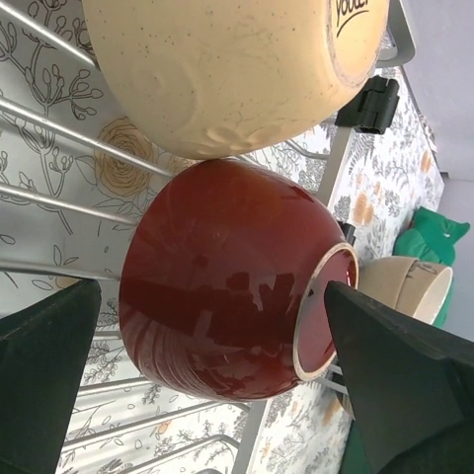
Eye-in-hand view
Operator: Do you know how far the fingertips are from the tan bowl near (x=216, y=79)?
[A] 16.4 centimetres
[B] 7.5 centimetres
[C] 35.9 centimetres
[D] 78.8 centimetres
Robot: [B] 7.5 centimetres
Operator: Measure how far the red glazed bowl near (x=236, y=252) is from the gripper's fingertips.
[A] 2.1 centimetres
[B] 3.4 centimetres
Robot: [A] 2.1 centimetres
